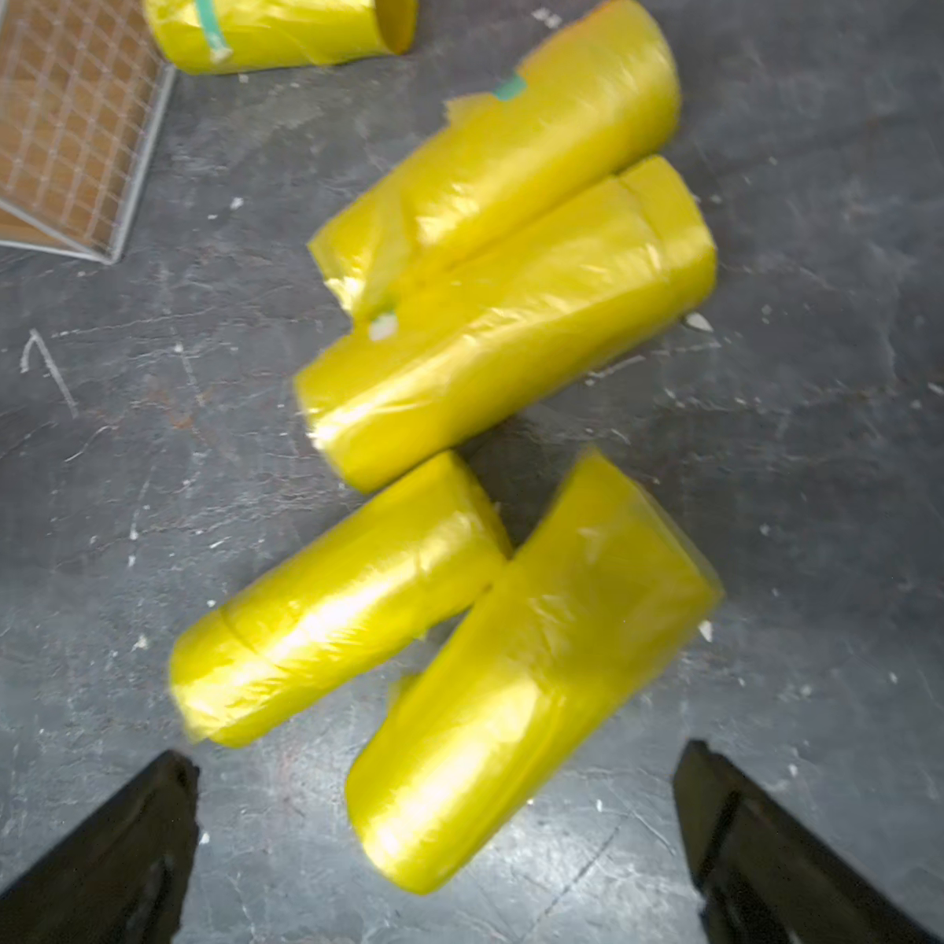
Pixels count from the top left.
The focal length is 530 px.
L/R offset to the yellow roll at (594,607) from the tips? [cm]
right 4
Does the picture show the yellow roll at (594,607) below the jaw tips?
no
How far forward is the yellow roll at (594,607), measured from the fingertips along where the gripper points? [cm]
6
